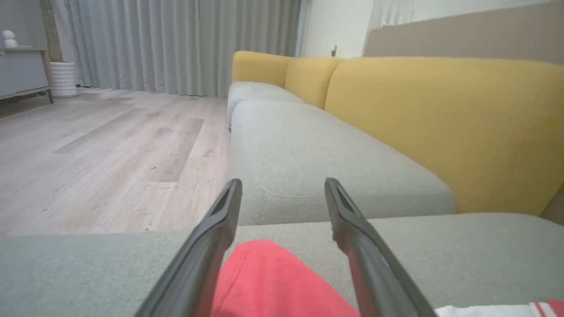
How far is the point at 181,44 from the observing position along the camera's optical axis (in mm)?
2897

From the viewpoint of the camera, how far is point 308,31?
2759mm

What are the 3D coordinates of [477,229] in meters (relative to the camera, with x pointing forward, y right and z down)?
(0.342, 0.322, 0.100)

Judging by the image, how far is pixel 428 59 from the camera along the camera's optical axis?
31.07 inches

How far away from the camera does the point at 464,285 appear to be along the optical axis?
0.723 ft

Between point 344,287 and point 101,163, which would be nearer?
point 344,287

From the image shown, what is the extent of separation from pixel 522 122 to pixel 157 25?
3.646 metres

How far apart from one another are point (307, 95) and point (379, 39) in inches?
24.73

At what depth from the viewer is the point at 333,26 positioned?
205.4cm

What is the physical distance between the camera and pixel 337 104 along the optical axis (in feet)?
4.327

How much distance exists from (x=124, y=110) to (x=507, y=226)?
8.551 ft

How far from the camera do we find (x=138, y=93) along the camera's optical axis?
9.126 feet

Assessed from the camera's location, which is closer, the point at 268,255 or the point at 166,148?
the point at 268,255

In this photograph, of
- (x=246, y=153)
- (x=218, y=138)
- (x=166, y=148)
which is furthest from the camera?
(x=218, y=138)

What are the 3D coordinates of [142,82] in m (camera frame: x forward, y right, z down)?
(3.001, -1.989, -1.224)

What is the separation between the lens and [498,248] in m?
0.292

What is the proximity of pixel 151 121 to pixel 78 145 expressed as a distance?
660 millimetres

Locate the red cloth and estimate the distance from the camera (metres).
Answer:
[273, 281], 0.163 metres
